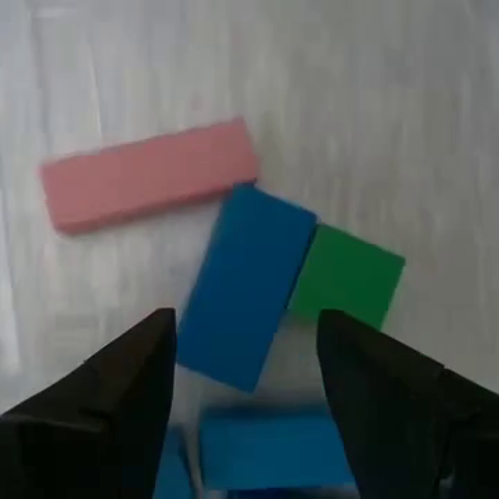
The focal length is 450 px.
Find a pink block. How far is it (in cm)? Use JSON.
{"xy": [147, 175], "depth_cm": 15.3}
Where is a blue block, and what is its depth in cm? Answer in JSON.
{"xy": [264, 229], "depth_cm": 14.0}
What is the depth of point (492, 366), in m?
0.176
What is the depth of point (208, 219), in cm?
17.1
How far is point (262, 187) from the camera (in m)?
0.173
